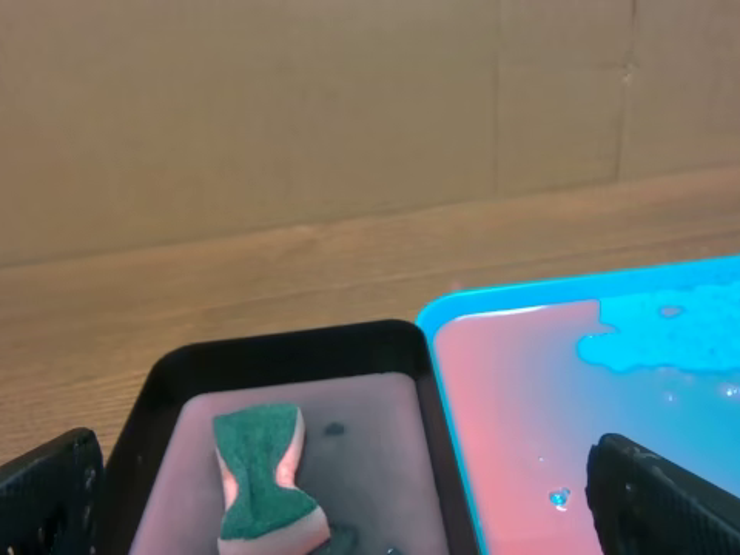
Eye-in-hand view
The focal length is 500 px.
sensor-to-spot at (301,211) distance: 615mm
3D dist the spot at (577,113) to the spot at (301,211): 339mm
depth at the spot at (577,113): 579mm
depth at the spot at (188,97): 544mm
